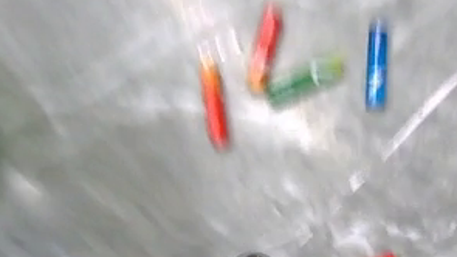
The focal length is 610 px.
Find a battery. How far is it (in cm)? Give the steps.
Location: (375, 96)
Edge pixels: (375, 110), (379, 21)
Apparent size = sqrt((379 - 375)**2 + (110 - 21)**2) = 89 px
Physical size ~ 4.8 cm
Distance = focal length * physical size / apparent size = 610 * 4.8 / 89 = 32.9 cm
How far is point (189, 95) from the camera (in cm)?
34.1
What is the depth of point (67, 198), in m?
0.345
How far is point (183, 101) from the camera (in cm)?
34.1
